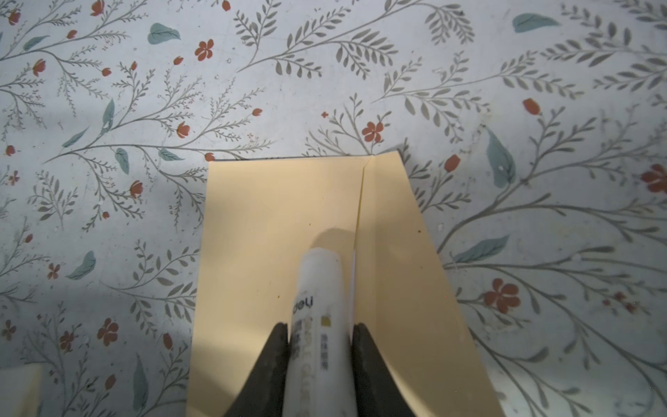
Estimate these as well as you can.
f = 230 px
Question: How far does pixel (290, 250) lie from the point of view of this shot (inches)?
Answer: Around 5.5 in

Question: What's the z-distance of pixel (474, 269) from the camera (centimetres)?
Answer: Around 12.1 cm

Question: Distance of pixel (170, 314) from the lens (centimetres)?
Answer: Around 15.2 cm

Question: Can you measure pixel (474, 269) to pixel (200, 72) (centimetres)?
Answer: Around 21.7 cm

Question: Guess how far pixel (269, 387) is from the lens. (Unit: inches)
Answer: Around 2.5 in

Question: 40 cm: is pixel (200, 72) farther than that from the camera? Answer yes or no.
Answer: No

